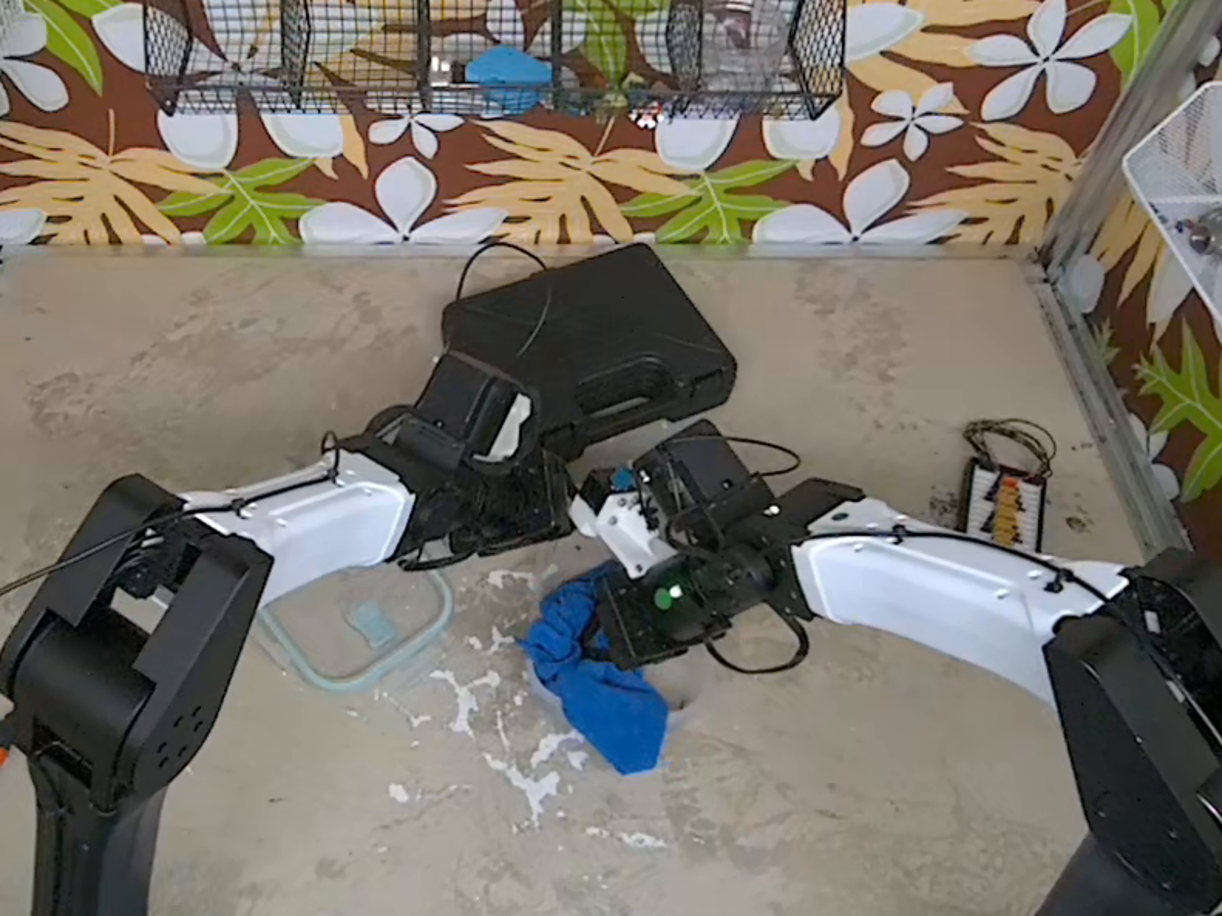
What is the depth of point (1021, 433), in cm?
106.2
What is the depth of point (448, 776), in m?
0.877
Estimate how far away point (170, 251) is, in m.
1.271
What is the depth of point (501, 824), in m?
0.858
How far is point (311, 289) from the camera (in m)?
1.206
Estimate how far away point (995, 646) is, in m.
0.544
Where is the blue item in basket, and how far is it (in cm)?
(510, 78), 95.6 cm
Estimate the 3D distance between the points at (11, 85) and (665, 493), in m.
0.756
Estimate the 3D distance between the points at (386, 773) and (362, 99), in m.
0.625
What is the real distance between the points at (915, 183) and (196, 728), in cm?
96.7
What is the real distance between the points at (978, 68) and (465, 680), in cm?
75.2
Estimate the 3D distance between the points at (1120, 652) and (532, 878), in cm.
49.1
